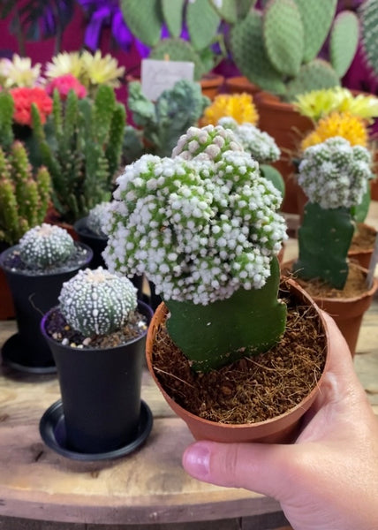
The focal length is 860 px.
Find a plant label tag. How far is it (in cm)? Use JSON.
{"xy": [163, 75], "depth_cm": 91.0}
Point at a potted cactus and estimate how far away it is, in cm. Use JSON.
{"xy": [210, 279], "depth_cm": 41.2}
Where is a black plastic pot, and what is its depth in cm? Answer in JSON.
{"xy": [101, 391], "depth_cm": 56.8}
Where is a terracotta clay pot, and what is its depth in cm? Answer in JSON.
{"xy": [239, 430], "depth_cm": 44.5}
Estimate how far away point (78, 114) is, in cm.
80.9
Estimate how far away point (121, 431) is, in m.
0.58
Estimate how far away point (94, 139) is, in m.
0.80
